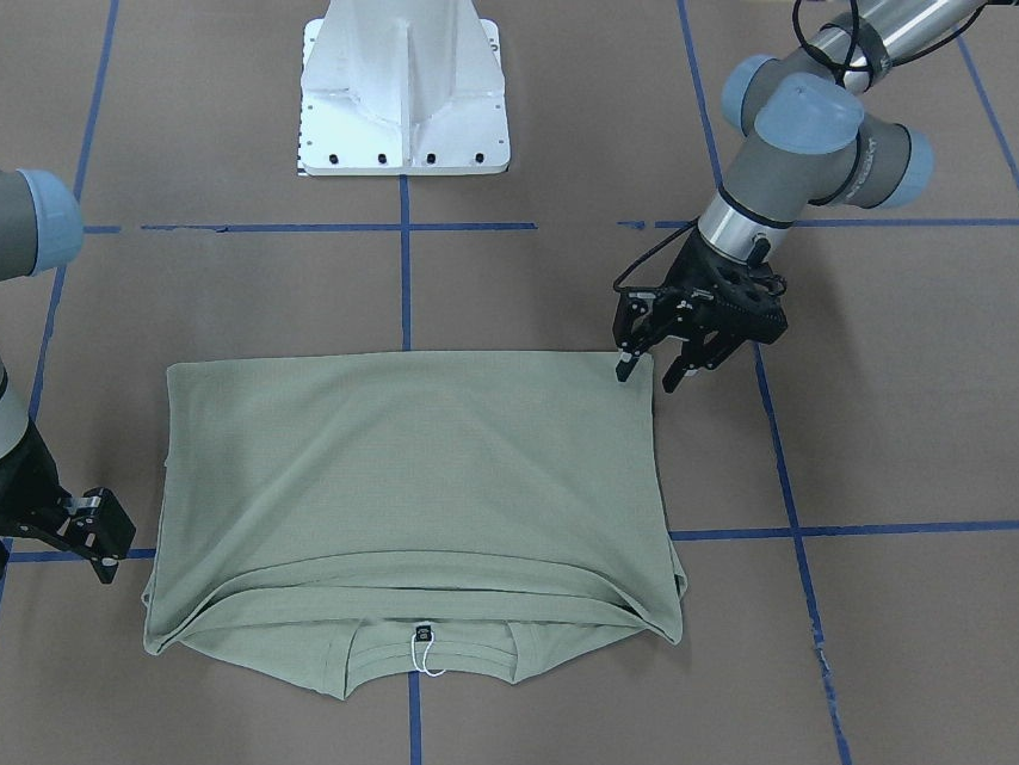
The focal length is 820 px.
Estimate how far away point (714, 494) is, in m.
0.874
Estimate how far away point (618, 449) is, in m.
0.866
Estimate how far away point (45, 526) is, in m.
0.613
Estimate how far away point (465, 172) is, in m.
1.027
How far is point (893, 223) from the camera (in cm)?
103.2
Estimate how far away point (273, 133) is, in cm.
105.2
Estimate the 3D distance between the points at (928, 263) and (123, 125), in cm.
102.0
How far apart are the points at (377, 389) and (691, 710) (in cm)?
45.1
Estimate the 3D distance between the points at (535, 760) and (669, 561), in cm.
23.1
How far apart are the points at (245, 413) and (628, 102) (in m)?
0.668
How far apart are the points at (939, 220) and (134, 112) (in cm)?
103.4
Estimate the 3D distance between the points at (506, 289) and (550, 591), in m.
0.367
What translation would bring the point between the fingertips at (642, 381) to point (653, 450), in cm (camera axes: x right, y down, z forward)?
0.5, 7.5, -2.8
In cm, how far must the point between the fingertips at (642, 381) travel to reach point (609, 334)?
8.3
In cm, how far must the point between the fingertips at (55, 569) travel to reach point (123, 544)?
9.4
